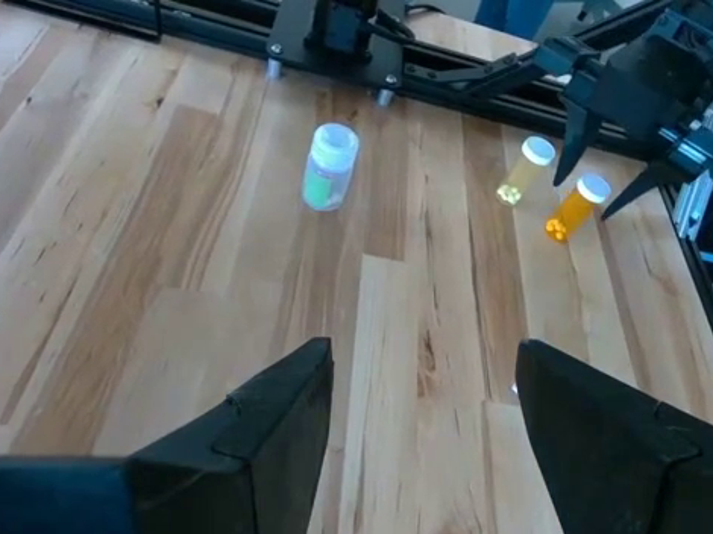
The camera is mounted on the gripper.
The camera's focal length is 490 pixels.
Which side of the fingers is the yellowish bottle at column 590, row 194 on, and how far over, in meters? Reply in plain English.
Answer:
Estimate: 0.152 m right.
Forward distance along the gripper's pointing direction, fingertips to the yellowish bottle at column 590, row 194, in meters? Reply in plain English.
Answer:
It's 0.302 m.
